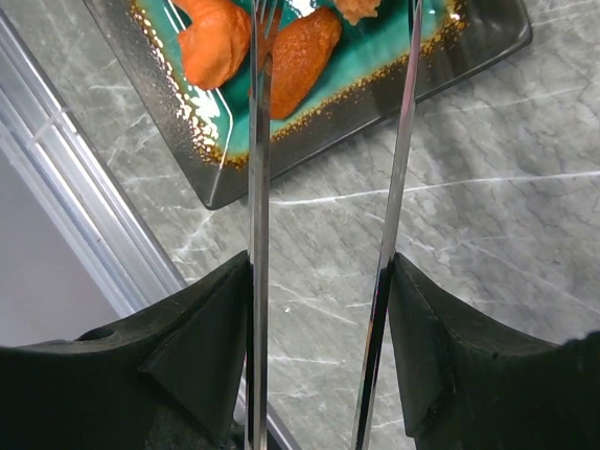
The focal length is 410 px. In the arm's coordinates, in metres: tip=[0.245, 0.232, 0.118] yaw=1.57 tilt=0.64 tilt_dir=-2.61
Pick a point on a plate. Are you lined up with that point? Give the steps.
Plate: at (477, 22)
Spot straight below the gripper: (391, 184)
Error right in the picture: about 0.041 m
Error up in the picture: about 0.085 m
Picture right, in the arm's axes = (cos(yaw), sin(yaw)) = (cos(1.57), sin(1.57)) = (0.001, 1.000)
Picture up, in the arm's axes = (-sin(yaw), cos(yaw)) = (-1.000, 0.001)
Move = error right * picture right + error up * picture up = 0.041 * (0.001, 1.000) + 0.085 * (-1.000, 0.001) = (-0.085, 0.041) m
Target = tip + move = (0.245, 0.232) + (-0.085, 0.041) = (0.160, 0.273) m
Distance to move = sqrt((-0.085)^2 + 0.041^2) = 0.094 m
Lined up (within 0.02 m)? 0.094 >= 0.02, so no
